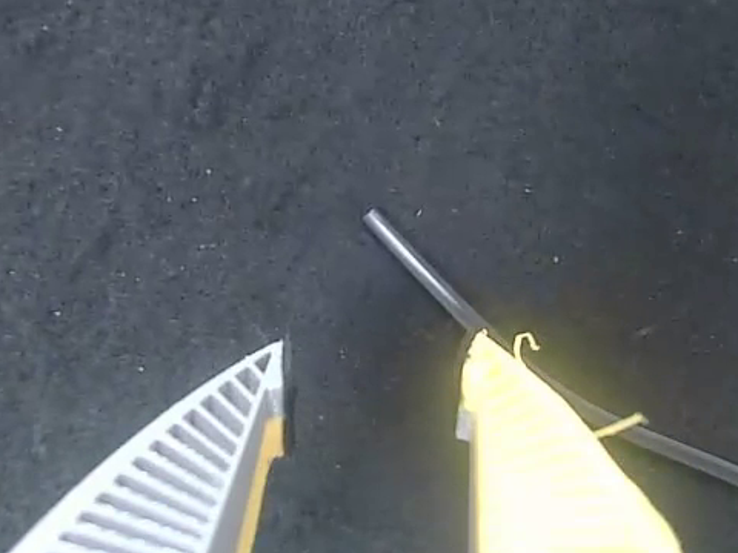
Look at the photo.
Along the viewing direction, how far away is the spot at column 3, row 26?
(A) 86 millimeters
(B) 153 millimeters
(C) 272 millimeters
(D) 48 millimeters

(B)

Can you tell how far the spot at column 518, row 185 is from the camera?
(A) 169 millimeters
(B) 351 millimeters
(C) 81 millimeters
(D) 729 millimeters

(A)

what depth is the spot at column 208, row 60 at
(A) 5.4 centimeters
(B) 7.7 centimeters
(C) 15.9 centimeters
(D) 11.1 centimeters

(C)

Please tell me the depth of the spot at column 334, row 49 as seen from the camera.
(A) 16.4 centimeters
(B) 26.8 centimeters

(A)

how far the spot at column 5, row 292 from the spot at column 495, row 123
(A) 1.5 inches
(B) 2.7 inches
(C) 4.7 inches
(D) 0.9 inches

(C)

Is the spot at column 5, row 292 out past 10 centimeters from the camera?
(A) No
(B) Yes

(B)

